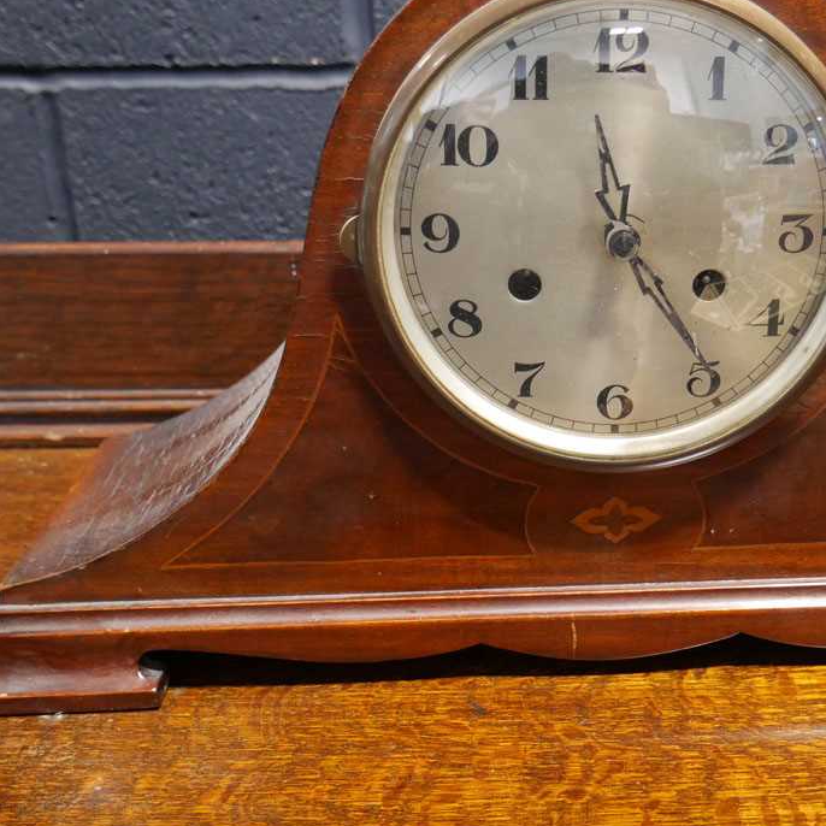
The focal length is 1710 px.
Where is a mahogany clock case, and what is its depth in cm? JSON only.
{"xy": [556, 541], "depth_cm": 59.6}
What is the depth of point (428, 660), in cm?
61.4
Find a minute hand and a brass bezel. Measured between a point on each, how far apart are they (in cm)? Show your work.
Minute hand: pixel (664, 302), depth ≈ 57.2 cm
Brass bezel: pixel (667, 440), depth ≈ 58.1 cm
Gap in the image plane ≈ 4.6 cm
Depth gap = 58.1 - 57.2 = 0.9 cm
Distance = √(gap in the image plane² + depth gap²) = √(4.6² + 0.9²) = 4.7 cm
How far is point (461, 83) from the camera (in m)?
0.544
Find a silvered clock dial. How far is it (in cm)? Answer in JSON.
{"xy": [618, 216], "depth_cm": 56.0}
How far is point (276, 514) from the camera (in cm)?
58.5
